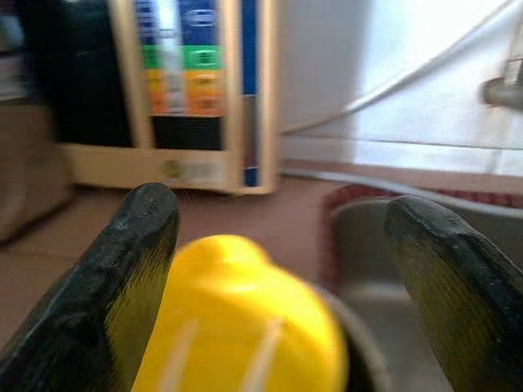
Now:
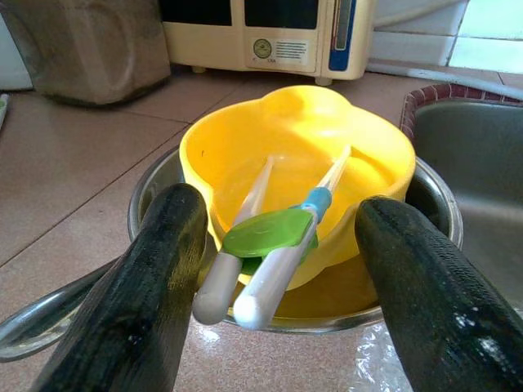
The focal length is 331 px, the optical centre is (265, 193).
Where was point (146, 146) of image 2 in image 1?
[32, 304]
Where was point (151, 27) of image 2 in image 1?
[44, 155]
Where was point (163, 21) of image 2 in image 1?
[60, 142]
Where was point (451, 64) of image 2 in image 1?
[355, 161]
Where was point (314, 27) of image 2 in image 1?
[222, 149]
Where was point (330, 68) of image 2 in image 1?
[244, 184]
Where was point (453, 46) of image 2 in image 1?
[352, 147]
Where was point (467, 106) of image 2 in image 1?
[374, 205]
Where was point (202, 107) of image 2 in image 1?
hidden
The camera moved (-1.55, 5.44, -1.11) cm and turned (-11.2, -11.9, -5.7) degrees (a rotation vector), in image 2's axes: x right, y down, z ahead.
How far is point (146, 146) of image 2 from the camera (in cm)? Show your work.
Same point in image 1: (32, 304)
Lens distortion: small
Corrected for the turn = (32, 304) rotated by (11.2, 11.9, 5.7) degrees = (124, 211)
Disparity in y = 211 - 146 = 65 px
Pixels from centre = 211 - 193 = 18 px
Depth = (focal length · move down - pixels from centre · move ahead) / disparity = (331 · 5.44 - 18 · (-1.11)) / 65 = (1800.64 - (-19.98)) / 65 = 1820.62 / 65 = 28.0 cm
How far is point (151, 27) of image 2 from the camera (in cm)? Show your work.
Same point in image 1: (44, 155)
Lens distortion: small
Corrected for the turn = (44, 155) rotated by (11.2, 11.9, 5.7) degrees = (132, 77)
Disparity in y = 77 - 27 = 50 px
Pixels from centre = 77 - 193 = -116 px
Depth = (focal length · move down - pixels from centre · move ahead) / disparity = (331 · 5.44 - (-116) · (-1.11)) / 50 = (1800.64 - 128.76) / 50 = 1671.88 / 50 = 33.4 cm
